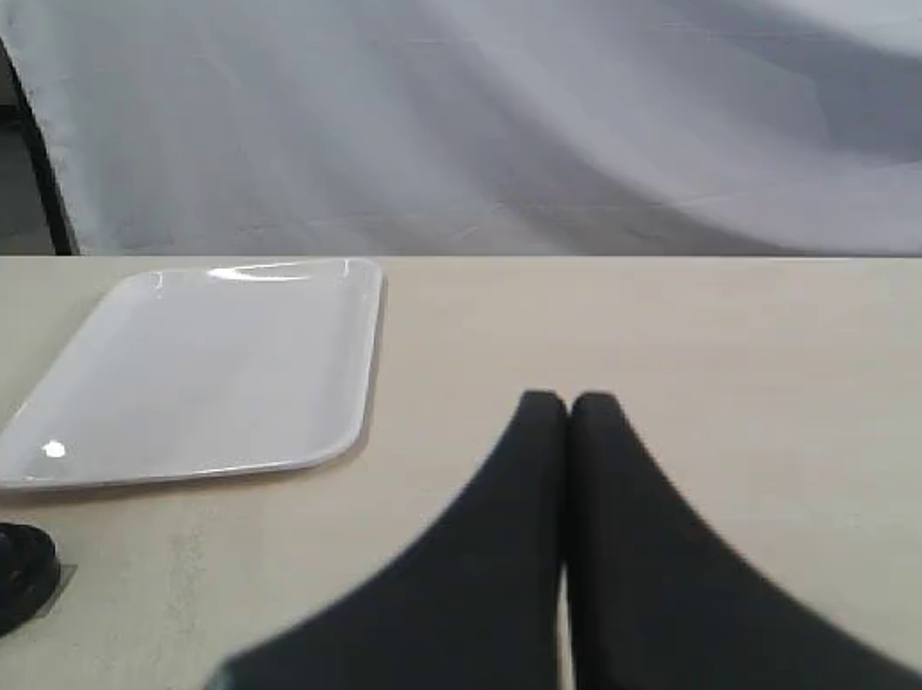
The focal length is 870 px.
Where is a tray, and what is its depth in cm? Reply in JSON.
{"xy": [202, 369], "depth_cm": 57.3}
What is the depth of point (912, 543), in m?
0.417
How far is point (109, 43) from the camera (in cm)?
75.2
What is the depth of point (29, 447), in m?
0.501
